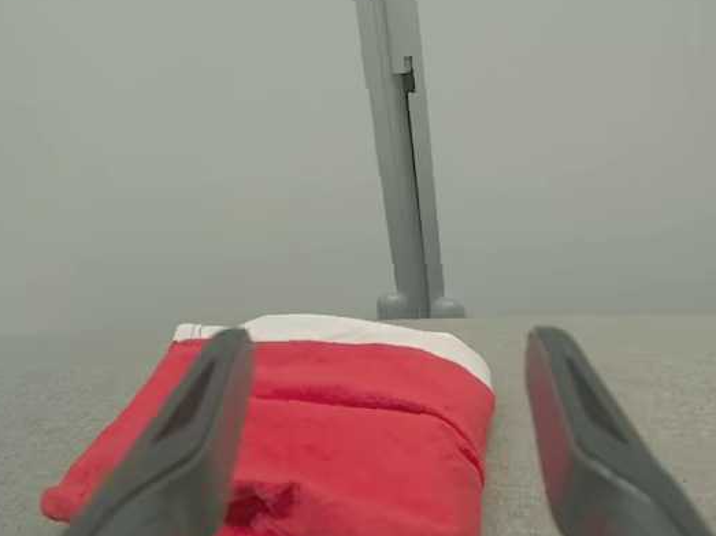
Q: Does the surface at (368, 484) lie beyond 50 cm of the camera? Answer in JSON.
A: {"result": false}
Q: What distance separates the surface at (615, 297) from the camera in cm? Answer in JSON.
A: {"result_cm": 72.1}
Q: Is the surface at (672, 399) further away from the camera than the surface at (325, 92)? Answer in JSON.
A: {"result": false}
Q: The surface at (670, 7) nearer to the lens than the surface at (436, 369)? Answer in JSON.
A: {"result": false}
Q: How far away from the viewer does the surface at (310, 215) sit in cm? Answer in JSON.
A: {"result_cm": 78.9}
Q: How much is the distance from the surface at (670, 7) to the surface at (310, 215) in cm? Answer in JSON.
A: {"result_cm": 42.1}
